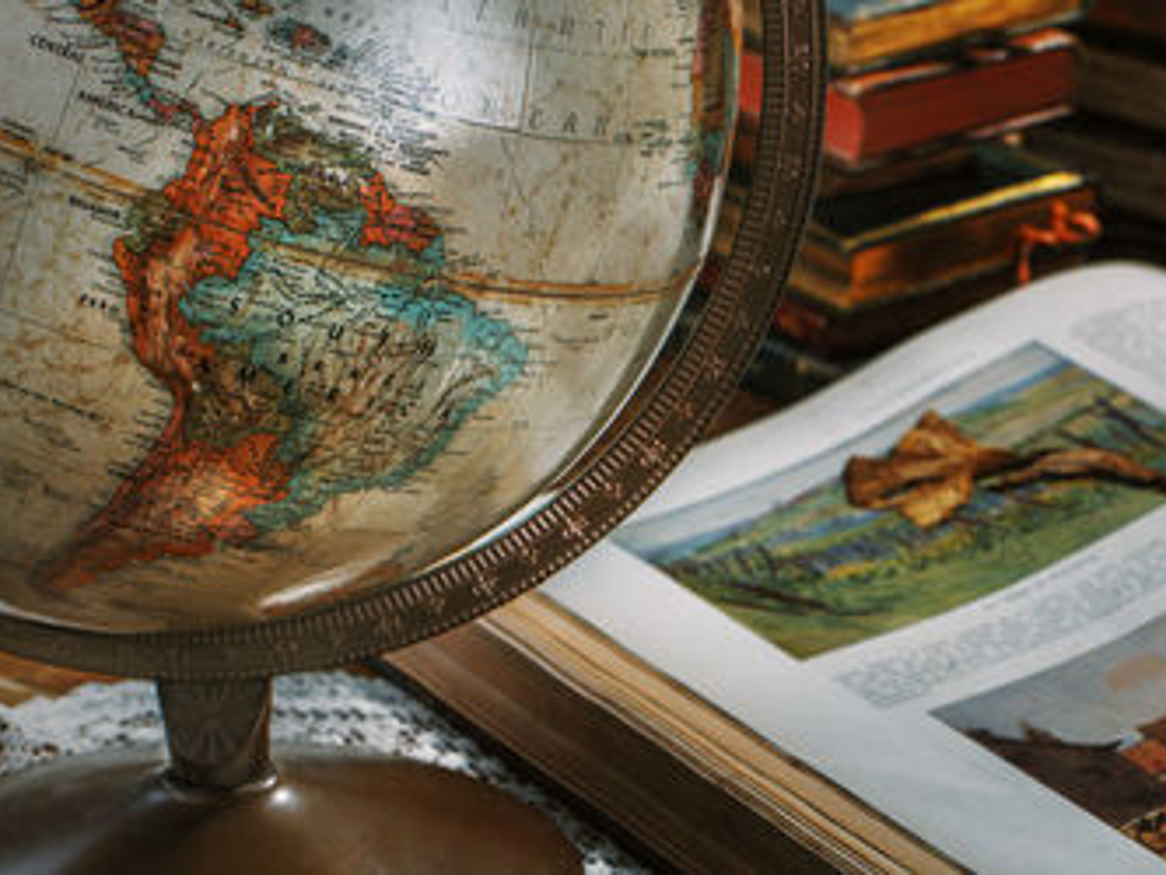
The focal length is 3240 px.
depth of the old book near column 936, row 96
Roughly 51.9in
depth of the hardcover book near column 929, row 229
Roughly 51.7in
